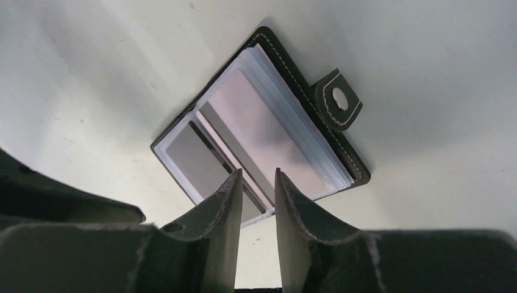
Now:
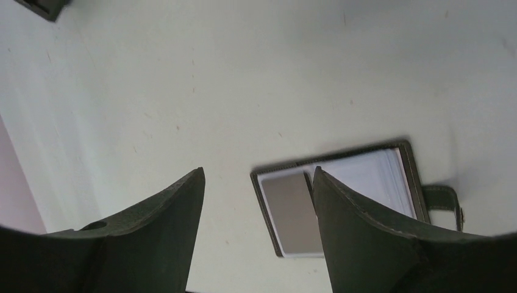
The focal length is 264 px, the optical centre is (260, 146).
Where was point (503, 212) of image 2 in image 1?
[427, 78]
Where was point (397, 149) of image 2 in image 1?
[257, 45]
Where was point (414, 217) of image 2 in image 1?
[320, 131]
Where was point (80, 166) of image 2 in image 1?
hidden
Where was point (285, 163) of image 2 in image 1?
[174, 119]
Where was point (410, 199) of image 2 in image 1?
[307, 108]
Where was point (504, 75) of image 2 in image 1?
out of view
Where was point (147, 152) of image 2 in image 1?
[79, 159]
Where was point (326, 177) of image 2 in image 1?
on the gripper
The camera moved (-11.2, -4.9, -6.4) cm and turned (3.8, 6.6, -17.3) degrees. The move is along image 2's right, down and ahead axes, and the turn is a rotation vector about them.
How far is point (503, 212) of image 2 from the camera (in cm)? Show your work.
In image 1: (427, 78)
Lens distortion: small
With the camera's turn undone = (427, 78) rotated by (-3.8, -6.6, 17.3) degrees = (395, 144)
Shift in x = 395 - 503 = -108 px
Pixels from centre = 395 - 260 = 135 px
Depth = (focal length * move right - pixels from centre * move ahead) / shift = (264 * (-11.2) - 135 * (-6.4)) / (-108) = (-2956.8 - (-864)) / (-108) = -2092.8 / (-108) = 19.4 cm
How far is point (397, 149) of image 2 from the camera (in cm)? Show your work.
In image 1: (257, 45)
Lens distortion: small
With the camera's turn undone = (257, 45) rotated by (-3.8, -6.6, 17.3) degrees = (254, 63)
Shift in x = 254 - 397 = -143 px
Pixels from centre = 254 - 260 = -6 px
Depth = (focal length * move right - pixels from centre * move ahead) / shift = (264 * (-11.2) - (-6) * (-6.4)) / (-143) = (-2956.8 - 38.4) / (-143) = -2995.2 / (-143) = 20.9 cm
